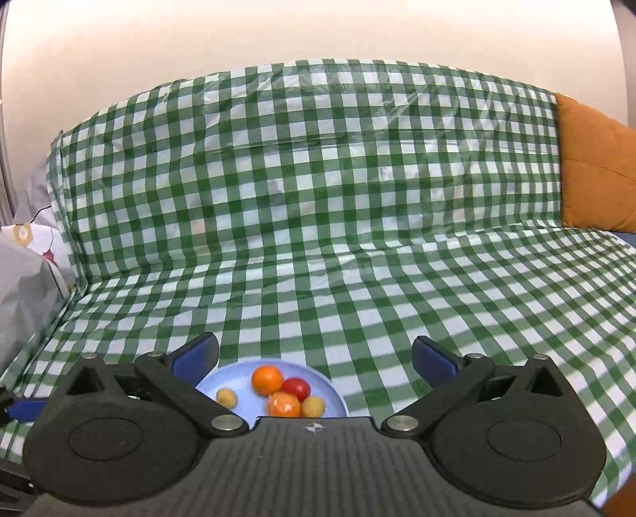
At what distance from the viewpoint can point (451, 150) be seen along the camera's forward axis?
2.074 feet

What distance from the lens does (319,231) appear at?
669 millimetres

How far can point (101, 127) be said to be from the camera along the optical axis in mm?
537

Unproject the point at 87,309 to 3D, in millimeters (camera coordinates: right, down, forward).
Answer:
(-508, 96, 517)

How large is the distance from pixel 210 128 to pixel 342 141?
290 mm

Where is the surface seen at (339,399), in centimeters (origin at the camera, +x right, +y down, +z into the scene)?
(2.7, 14.7, 30.7)

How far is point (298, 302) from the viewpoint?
1.663 feet

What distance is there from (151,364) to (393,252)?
1.888 ft

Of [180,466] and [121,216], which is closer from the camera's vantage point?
[180,466]

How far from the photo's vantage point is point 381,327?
1.437 ft

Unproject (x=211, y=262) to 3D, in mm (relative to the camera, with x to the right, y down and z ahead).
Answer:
(-236, -10, 648)

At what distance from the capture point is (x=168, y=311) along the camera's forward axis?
1.654 feet

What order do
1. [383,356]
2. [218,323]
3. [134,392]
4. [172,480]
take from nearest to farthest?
[172,480], [134,392], [383,356], [218,323]

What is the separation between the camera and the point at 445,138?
62.5 centimetres

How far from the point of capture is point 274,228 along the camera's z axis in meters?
0.65

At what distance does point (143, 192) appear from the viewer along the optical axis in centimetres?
57.5

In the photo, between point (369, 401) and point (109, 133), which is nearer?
point (369, 401)

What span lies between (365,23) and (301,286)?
0.69 m

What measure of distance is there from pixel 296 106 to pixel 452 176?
401 millimetres

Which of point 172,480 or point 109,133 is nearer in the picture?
point 172,480

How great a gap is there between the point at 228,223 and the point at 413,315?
1.409 ft

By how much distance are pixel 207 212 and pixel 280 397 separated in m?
0.46

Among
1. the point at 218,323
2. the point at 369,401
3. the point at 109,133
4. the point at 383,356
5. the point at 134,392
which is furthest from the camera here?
the point at 109,133
